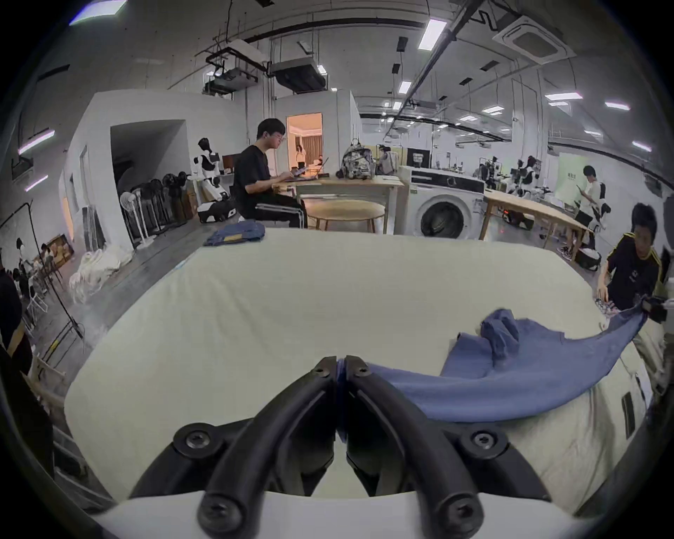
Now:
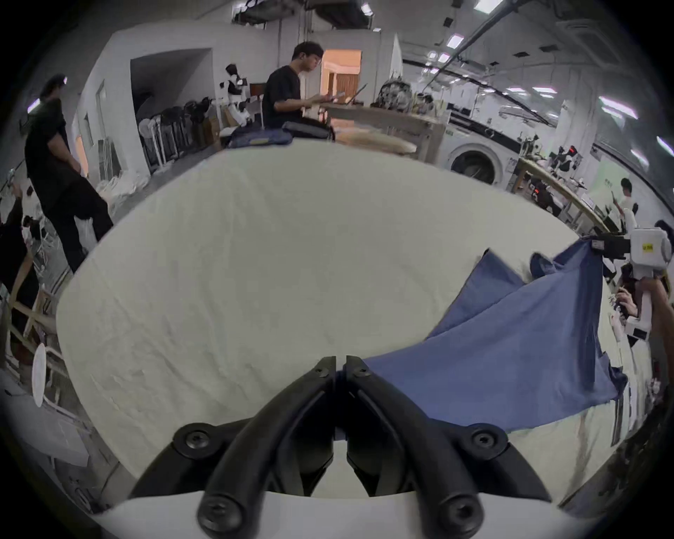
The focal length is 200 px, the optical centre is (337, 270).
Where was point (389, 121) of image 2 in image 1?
[356, 188]
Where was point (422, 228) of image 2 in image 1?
[397, 328]
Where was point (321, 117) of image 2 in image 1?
[291, 193]
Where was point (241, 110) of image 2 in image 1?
[216, 184]
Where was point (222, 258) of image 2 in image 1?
[219, 392]
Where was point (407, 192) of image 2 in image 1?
[380, 284]
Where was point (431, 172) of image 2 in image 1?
[402, 246]
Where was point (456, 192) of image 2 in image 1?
[428, 266]
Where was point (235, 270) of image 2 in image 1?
[234, 405]
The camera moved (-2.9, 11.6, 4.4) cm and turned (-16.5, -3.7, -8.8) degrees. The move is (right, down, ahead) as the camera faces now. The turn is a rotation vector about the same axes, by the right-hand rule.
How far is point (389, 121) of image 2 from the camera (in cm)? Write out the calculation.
Same point in image 1: (356, 188)
Lens distortion: too large to triangulate
Depth ≈ 114.2 cm
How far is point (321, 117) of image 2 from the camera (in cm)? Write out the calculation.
Same point in image 1: (291, 193)
Lens distortion: too large to triangulate
Depth ≈ 131.7 cm
